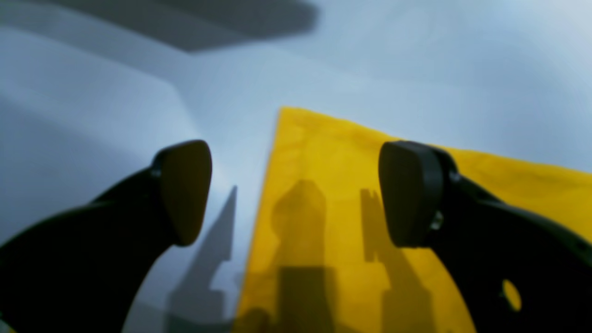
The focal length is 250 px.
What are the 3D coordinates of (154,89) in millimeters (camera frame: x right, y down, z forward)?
(-110, -60, 187)

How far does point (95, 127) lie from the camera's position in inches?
6.91

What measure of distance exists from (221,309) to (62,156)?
0.487ft

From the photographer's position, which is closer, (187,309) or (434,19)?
(187,309)

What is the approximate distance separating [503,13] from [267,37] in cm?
21.8

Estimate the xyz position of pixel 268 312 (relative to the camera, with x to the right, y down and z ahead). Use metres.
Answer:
(-0.020, 0.090, 0.157)

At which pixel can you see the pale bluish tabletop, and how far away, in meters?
(115, 106), 0.181 meters

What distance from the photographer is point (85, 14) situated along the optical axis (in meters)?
0.20

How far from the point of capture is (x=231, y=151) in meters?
0.18

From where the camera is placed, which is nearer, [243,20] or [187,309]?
[187,309]

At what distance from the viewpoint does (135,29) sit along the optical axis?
0.20m

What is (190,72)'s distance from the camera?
194 mm

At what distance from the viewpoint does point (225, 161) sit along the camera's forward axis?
0.586 feet

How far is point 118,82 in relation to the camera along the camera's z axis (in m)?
0.19

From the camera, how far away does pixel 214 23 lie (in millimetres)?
207

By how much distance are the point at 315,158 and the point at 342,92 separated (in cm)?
6.0

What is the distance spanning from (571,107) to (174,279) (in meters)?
0.33

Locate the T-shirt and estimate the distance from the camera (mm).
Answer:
[351, 194], 178 mm
